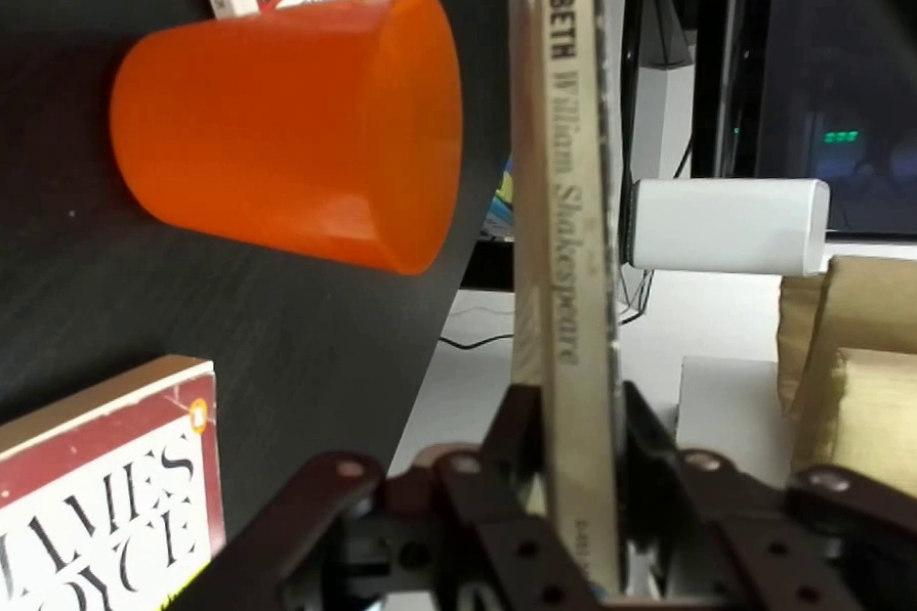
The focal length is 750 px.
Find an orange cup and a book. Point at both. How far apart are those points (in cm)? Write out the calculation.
Orange cup: at (288, 106), depth ≈ 18.2 cm
Book: at (29, 539), depth ≈ 17.9 cm
Gap across the image ≈ 12.1 cm
Depth gap = 18.2 − 17.9 = 0.3 cm
Distance = √(gap across the image² + depth gap²) = √(12.1² + 0.3²) = 12.1 cm
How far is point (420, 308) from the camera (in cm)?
47.9
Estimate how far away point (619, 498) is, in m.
0.136
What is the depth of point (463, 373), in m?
1.081
